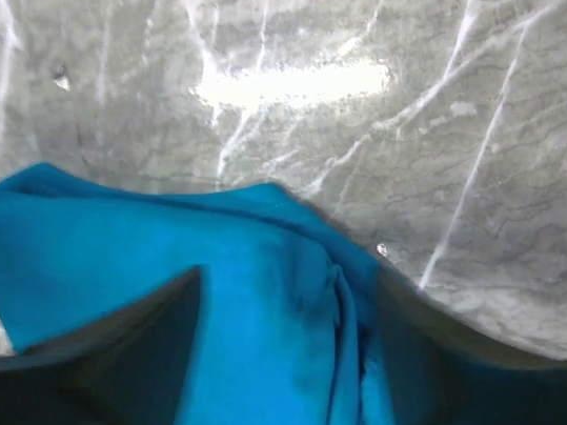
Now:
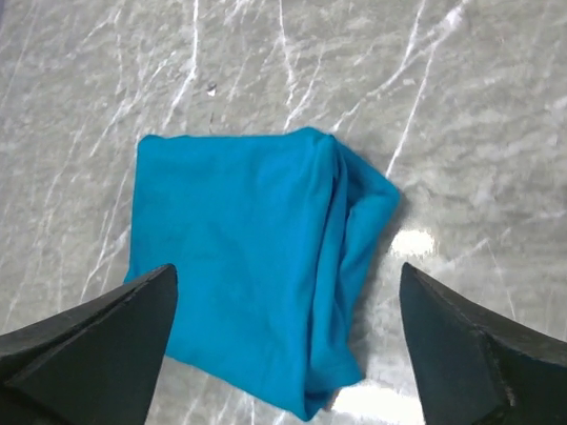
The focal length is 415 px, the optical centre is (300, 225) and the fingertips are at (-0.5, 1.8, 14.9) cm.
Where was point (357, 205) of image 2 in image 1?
[374, 359]
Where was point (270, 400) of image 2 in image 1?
out of view
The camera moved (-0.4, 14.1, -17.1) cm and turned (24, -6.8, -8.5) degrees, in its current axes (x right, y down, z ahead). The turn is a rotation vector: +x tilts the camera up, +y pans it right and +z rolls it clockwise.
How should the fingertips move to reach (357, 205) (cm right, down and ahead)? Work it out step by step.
In image 1: (374, 359)
Lens distortion: small
With the camera's turn undone = (374, 359) rotated by (-24, 6.8, 8.5) degrees = (413, 625)
Disparity in y = 625 - 205 = 420 px
Pixels from centre = 625 - 225 = 400 px
Depth = (focal length * move down - pixels from centre * move ahead) / disparity = (415 * 14.1 - 400 * (-17.1)) / 420 = (5851.5 - (-6840)) / 420 = 12691.5 / 420 = 30.2 cm
Right of the camera = (x - centre x) * depth / focal length = (357 - 300) * 30.2 / 415 = 4.1 cm
Down from the camera = (y - centre y) * depth / focal length = (205 - 225) * 30.2 / 415 = -1.5 cm
Offset = (right, down, depth) - fingertips = (4.1, -1.5, 30.2) - (-0.5, 1.8, 14.9) = (4.6, -3.3, 15.3) cm
Between the fingers? no
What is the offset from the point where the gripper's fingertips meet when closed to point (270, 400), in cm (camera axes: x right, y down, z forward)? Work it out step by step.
In image 1: out of view, so can't triangulate
Depth by eye: about 29.6 cm
Right of the camera = (x - centre x) * depth / focal length = (270 - 300) * 29.6 / 415 = -2.1 cm
Down from the camera = (y - centre y) * depth / focal length = (400 - 225) * 29.6 / 415 = 12.5 cm
Offset = (right, down, depth) - fingertips = (-2.1, 12.5, 29.6) - (-0.5, 1.8, 14.9) = (-1.6, 10.7, 14.7) cm
Between the fingers? no
